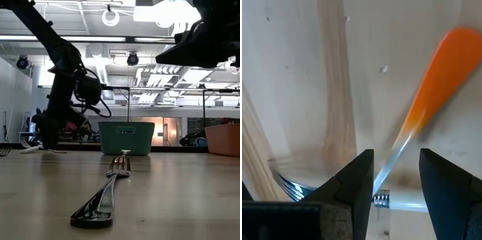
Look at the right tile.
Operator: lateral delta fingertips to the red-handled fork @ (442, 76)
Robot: right 1.5 centimeters
